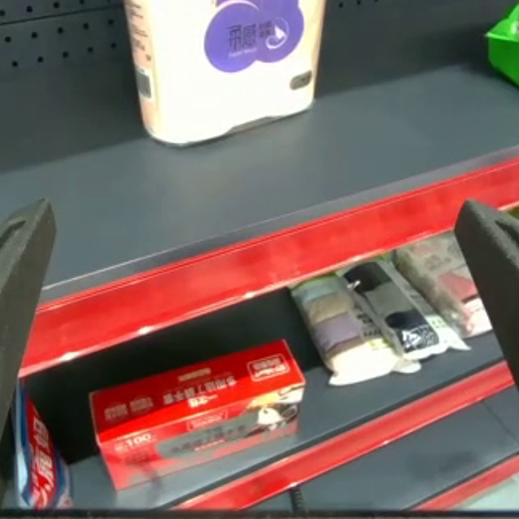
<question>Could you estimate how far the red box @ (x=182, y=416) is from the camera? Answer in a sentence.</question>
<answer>I'd estimate 23 inches.</answer>
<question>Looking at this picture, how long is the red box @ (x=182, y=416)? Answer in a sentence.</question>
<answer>I'd say 9 inches.</answer>
